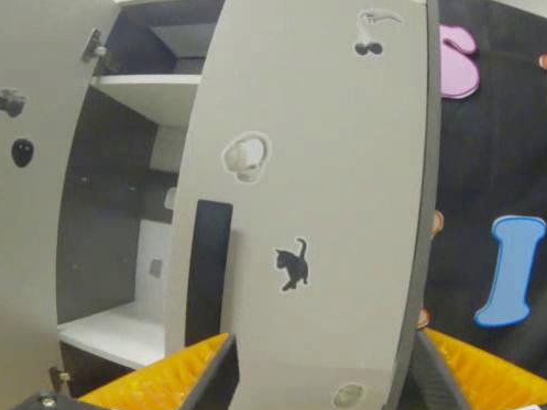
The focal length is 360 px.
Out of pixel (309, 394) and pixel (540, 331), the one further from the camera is pixel (540, 331).
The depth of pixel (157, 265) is 724 mm.
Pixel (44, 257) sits 425 mm from the camera.
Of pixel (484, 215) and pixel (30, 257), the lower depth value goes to pixel (30, 257).
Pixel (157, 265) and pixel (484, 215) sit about 738 mm from each other.
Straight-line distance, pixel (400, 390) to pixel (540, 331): 639 mm.
